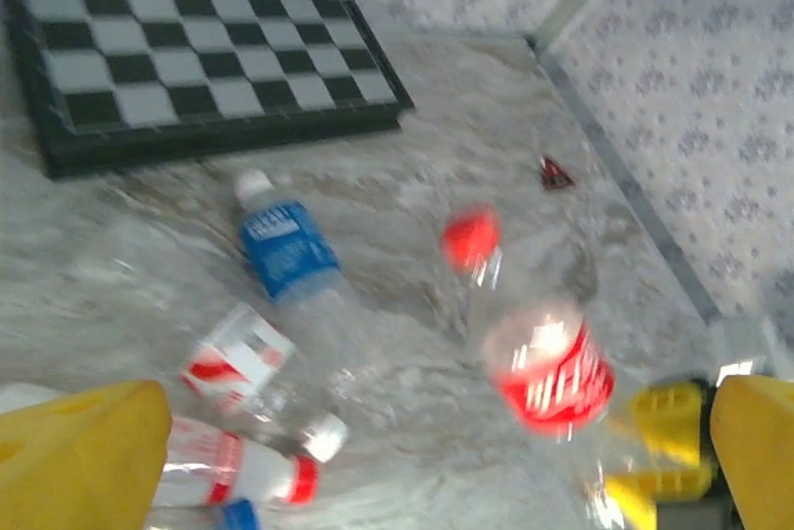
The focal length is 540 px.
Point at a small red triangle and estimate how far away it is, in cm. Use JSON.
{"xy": [555, 173], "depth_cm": 74.3}
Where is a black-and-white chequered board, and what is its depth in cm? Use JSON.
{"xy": [188, 64], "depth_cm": 50.5}
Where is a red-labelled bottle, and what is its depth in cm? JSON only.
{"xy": [548, 377], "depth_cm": 29.5}
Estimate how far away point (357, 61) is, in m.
0.618
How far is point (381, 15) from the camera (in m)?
0.744
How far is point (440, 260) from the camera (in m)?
0.578
